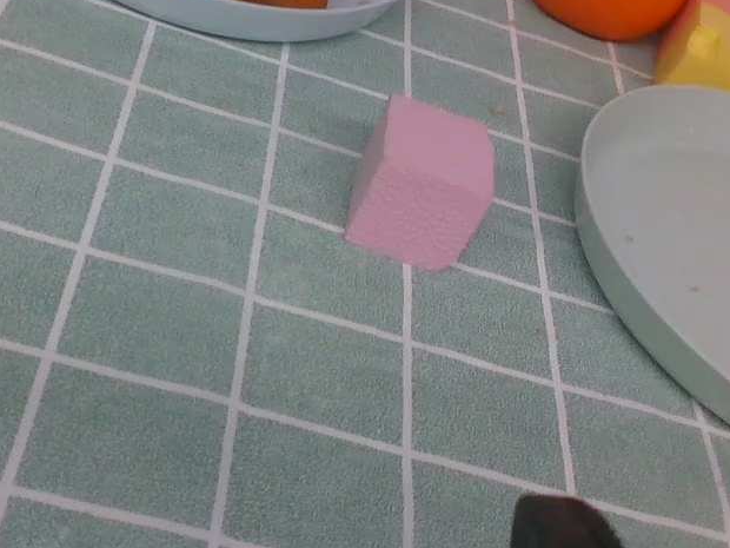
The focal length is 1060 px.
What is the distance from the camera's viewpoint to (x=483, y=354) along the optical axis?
328mm

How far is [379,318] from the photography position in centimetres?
32.2

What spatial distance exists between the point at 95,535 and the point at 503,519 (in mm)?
109

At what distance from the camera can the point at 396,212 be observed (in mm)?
329

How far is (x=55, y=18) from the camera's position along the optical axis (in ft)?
1.205

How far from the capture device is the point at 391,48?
0.439m

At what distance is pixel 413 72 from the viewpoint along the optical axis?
0.434 m

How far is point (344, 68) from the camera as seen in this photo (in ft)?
1.361

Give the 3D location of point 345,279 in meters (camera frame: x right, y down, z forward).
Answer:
(-0.006, 0.002, 0.328)

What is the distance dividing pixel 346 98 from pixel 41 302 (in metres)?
0.166

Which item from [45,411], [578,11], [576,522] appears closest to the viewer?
[576,522]

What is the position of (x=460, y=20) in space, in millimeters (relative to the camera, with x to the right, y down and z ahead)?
(42, -112, 481)

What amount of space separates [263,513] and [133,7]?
8.18 inches

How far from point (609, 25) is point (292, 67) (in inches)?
6.30

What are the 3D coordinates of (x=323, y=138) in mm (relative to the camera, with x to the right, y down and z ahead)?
(-15, -48, 377)

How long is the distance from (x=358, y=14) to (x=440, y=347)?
151 millimetres

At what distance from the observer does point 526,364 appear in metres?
0.333

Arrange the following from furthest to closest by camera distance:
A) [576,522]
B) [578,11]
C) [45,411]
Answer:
[578,11], [45,411], [576,522]

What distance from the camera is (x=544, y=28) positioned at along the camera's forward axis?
19.90 inches

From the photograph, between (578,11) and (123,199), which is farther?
(578,11)

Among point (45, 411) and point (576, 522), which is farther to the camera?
point (45, 411)

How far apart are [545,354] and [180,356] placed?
0.121 meters
